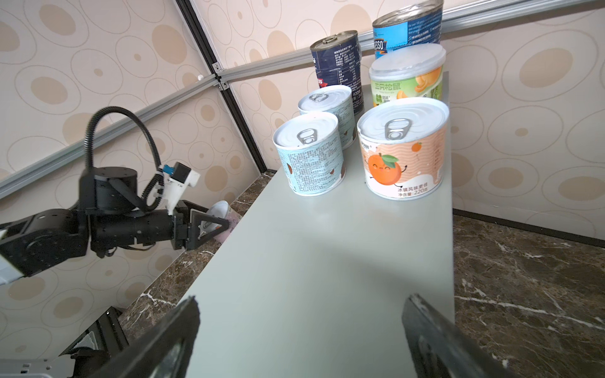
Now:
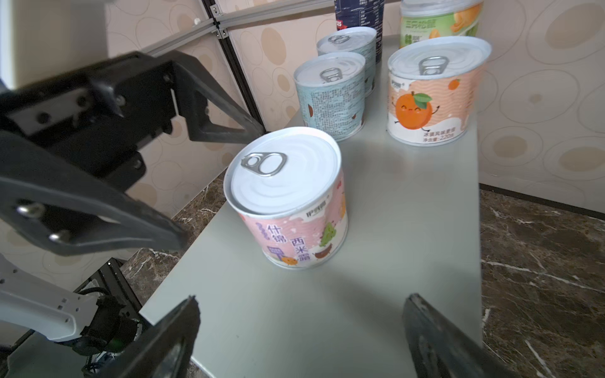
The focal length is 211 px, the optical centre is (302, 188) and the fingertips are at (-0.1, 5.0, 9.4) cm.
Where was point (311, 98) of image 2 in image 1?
[289, 158]
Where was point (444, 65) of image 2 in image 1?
[407, 127]
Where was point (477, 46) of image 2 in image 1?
[438, 107]
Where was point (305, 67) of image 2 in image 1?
[285, 128]
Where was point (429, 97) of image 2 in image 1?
[395, 158]
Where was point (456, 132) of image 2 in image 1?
[429, 186]
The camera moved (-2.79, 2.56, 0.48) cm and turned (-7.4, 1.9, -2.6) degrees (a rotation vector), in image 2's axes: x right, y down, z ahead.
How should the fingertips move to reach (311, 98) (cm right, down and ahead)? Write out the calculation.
Same point in image 1: (289, 158)
Lens distortion: small, but non-square pixels can throw off triangulation
Estimated depth ~ 20.9 cm
Right of the camera ~ 0.9 cm
Down from the camera ~ -8.4 cm
From the fingertips = (right, down, depth) - fingertips = (0.9, -8.4, 20.9) - (-0.1, 5.0, 9.4) = (1.0, -13.4, 11.5) cm
Is that point where the fingertips would close? no
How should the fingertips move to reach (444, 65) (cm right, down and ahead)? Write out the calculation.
Same point in image 1: (407, 127)
Lens distortion: small
With the camera's turn undone = (407, 127) rotated by (7.4, -1.9, 2.6) degrees = (406, 102)
Parallax in x = 406 - 444 = -38 px
Pixels from centre = 406 - 302 = 104 px
Depth = (focal length * move right - pixels from centre * move ahead) / parallax = (211 * (-2.79) - 104 * 0.48) / (-38) = (-588.69 - 49.92) / (-38) = -638.61 / (-38) = 16.8 cm
Right of the camera ~ 11.3 cm
Down from the camera ~ -9.2 cm
From the fingertips = (right, down, depth) - fingertips = (11.3, -9.2, 16.8) - (-0.1, 5.0, 9.4) = (11.4, -14.2, 7.4) cm
Is that point where the fingertips would close? no
